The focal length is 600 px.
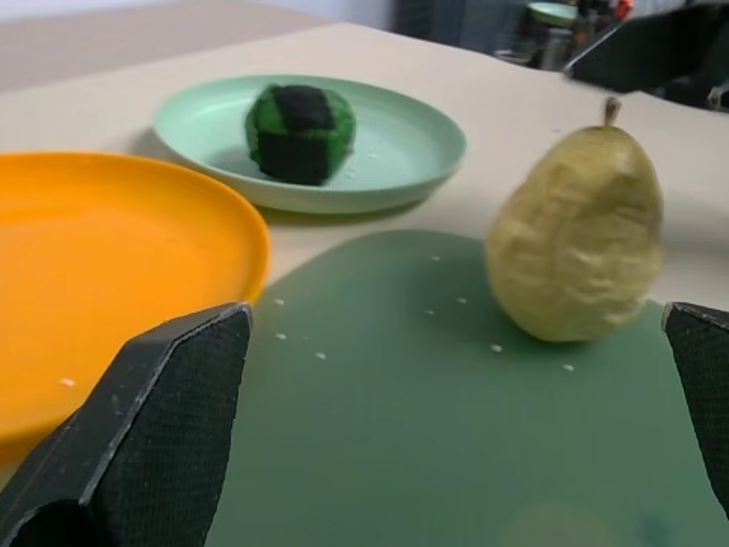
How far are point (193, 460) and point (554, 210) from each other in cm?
16.9

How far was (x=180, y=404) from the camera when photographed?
74 mm

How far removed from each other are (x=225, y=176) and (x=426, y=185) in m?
0.107

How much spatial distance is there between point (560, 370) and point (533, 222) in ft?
0.199

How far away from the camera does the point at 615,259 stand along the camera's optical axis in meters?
0.209

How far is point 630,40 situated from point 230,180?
0.638ft

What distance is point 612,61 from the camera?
0.744ft

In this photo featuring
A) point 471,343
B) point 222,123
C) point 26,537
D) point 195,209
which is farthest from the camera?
point 222,123

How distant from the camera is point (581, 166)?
0.209 meters

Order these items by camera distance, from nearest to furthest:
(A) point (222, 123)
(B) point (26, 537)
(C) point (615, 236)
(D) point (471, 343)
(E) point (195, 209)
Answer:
1. (B) point (26, 537)
2. (C) point (615, 236)
3. (D) point (471, 343)
4. (E) point (195, 209)
5. (A) point (222, 123)

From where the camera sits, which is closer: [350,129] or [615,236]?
[615,236]

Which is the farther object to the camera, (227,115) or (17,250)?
(227,115)

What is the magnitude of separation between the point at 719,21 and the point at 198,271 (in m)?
0.236

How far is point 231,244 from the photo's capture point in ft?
0.911

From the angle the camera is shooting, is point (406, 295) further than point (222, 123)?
No

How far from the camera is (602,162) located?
207 mm

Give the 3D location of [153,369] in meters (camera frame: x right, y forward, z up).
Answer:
(-0.024, 0.071, -0.011)

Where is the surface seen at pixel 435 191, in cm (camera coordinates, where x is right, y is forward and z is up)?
(4.4, 36.5, 5.1)

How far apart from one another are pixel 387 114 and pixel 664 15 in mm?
241

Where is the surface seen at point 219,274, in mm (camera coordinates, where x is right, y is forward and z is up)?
(-62, 261, 0)

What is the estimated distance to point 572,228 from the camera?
210 mm

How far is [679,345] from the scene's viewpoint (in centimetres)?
9.4

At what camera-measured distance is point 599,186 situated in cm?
20.6
